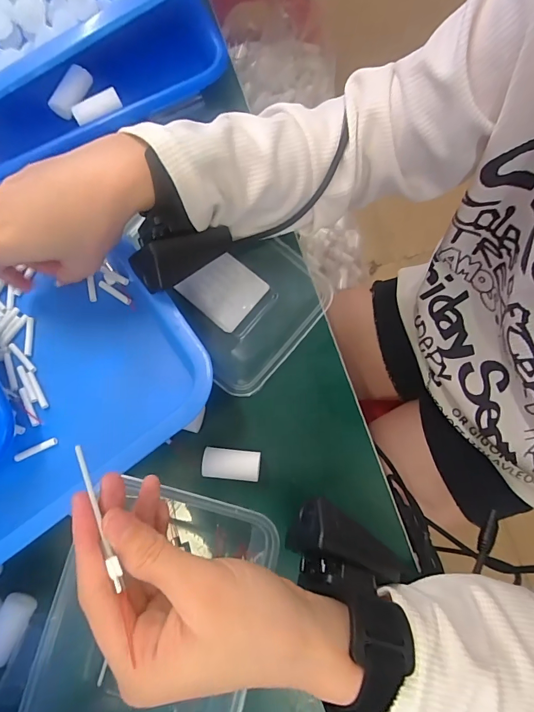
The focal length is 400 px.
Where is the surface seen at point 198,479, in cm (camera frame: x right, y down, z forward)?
(-4.9, 8.8, 28.3)

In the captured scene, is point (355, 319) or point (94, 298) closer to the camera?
point (94, 298)

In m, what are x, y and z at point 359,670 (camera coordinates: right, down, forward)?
(0.041, 0.141, 0.178)

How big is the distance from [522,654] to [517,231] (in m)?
0.285

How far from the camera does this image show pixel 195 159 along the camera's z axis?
0.231 m

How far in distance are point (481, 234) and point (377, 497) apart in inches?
9.41

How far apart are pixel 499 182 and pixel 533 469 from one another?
23.8 cm

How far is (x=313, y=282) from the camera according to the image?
0.317m

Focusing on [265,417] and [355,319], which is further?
[355,319]

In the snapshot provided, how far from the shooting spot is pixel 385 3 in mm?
1369

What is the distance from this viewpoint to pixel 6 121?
0.341m

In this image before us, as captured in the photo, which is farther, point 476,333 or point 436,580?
point 476,333

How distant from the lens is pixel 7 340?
303mm

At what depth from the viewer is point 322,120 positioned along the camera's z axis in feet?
0.960

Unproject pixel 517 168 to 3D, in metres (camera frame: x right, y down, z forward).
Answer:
(0.172, -0.129, 0.272)

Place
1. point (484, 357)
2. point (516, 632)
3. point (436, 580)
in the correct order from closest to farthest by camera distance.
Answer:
point (516, 632) < point (436, 580) < point (484, 357)

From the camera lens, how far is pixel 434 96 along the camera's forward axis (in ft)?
0.812

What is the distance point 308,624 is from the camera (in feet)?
0.577

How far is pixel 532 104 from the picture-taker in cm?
22.6

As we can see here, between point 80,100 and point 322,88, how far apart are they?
2.484 ft

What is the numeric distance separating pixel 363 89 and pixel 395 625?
1.099 feet

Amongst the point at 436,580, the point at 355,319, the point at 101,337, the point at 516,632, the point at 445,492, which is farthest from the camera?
the point at 355,319

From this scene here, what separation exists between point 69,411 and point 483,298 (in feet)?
1.245
